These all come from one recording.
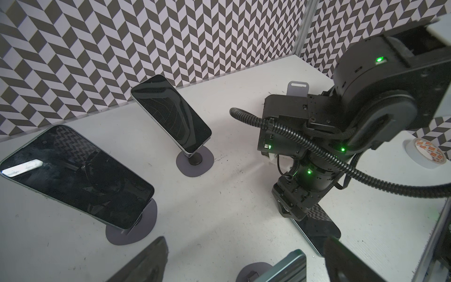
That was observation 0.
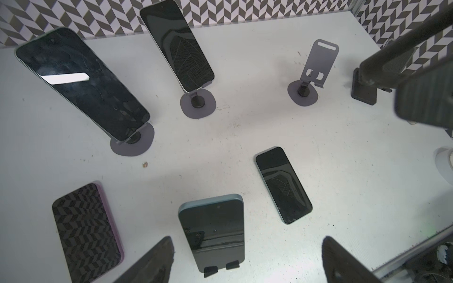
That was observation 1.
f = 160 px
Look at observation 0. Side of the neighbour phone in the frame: right.
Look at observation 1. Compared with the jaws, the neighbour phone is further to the left in the image.
